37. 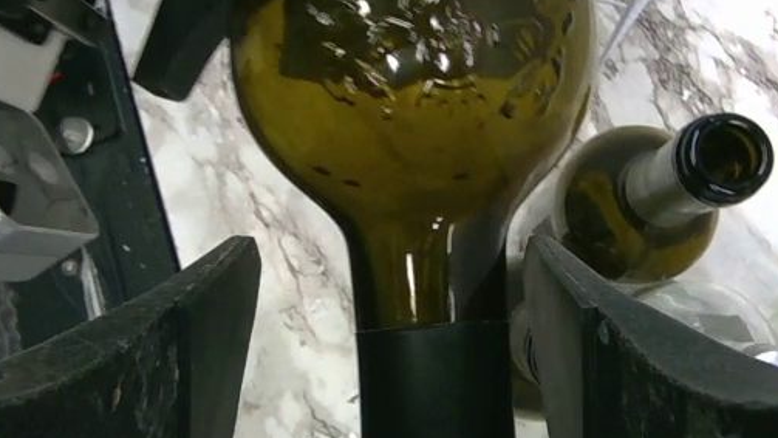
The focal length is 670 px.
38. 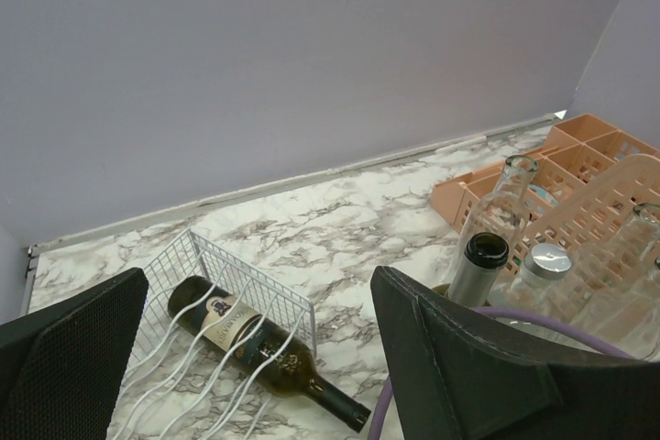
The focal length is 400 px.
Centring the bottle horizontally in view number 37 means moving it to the left.
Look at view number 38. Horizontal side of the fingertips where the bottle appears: right
